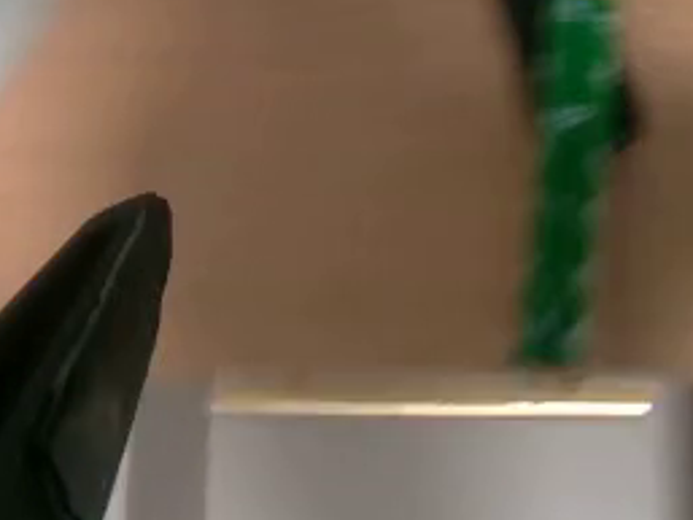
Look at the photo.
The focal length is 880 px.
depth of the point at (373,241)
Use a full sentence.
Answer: The estimated depth of the point at (373,241) from the camera is 18.8 cm.
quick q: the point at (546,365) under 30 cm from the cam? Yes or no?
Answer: Yes.
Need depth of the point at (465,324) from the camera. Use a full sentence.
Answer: In this image, the depth of the point at (465,324) is roughly 18.2 cm.
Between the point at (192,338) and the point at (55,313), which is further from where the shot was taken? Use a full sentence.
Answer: From the camera's viewpoint, the farther of the point at (55,313) and the point at (192,338) is the point at (192,338).
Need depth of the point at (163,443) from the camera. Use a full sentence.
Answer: The point at (163,443) sits 51.8 cm from the camera.
